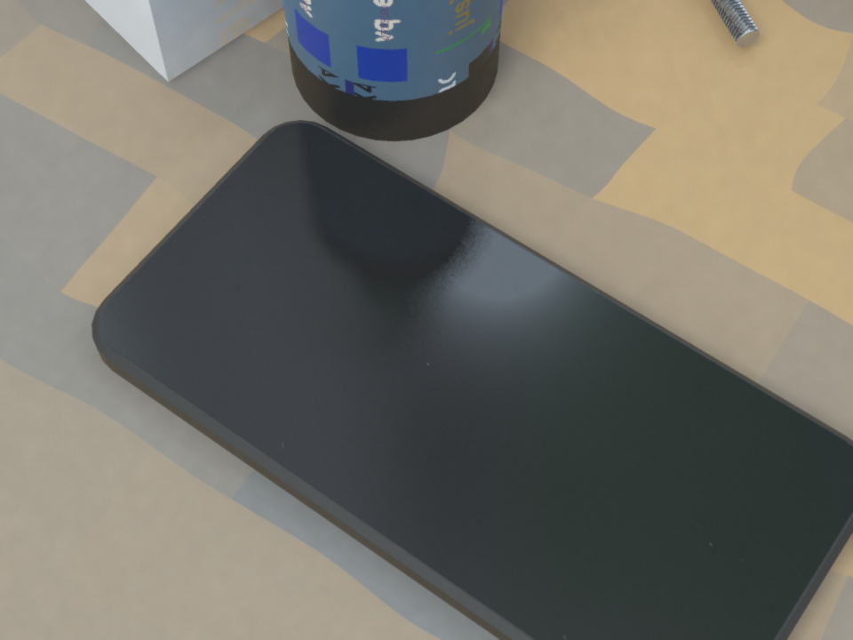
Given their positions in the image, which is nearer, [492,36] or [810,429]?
[810,429]

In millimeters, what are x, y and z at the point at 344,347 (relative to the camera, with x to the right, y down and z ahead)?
(-17, 6, 297)

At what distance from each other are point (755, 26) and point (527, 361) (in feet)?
0.370

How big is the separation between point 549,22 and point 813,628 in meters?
0.156

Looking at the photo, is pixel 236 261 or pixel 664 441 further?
pixel 236 261

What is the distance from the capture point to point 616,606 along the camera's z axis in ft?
0.887

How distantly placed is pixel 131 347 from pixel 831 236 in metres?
0.153

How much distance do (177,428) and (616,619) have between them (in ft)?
0.317

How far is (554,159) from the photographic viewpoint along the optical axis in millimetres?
331

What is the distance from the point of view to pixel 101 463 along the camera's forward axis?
29.4 cm

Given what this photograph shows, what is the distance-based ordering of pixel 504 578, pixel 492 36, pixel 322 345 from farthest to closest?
1. pixel 492 36
2. pixel 322 345
3. pixel 504 578

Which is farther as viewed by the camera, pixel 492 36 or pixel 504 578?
pixel 492 36

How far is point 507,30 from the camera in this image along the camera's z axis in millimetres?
350

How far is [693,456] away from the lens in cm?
28.5

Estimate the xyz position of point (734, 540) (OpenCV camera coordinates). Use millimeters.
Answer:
(59, 42, 277)

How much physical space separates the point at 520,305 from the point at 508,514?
0.047 meters

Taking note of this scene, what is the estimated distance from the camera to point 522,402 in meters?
0.291

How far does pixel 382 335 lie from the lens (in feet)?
0.980

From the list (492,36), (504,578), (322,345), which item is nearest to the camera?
(504,578)

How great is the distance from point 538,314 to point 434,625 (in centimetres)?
6.8

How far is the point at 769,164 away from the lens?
1.084 feet

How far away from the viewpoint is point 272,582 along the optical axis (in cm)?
28.1

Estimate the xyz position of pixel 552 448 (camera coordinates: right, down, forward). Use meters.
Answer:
(0.025, 0.025, 0.286)
